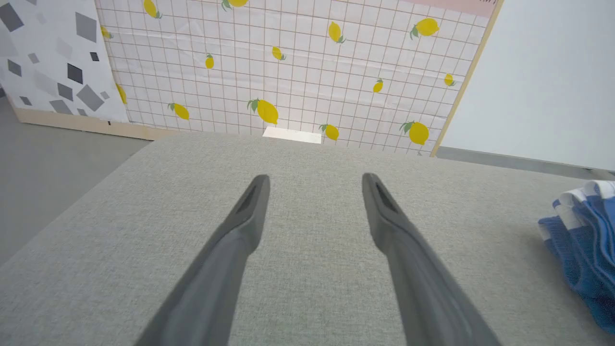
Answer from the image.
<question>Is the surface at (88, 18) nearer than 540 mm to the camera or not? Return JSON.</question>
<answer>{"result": false}</answer>
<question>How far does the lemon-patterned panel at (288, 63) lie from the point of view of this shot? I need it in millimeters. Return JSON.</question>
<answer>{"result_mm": 814}</answer>
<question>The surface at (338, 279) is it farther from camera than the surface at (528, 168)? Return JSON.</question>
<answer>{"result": false}</answer>
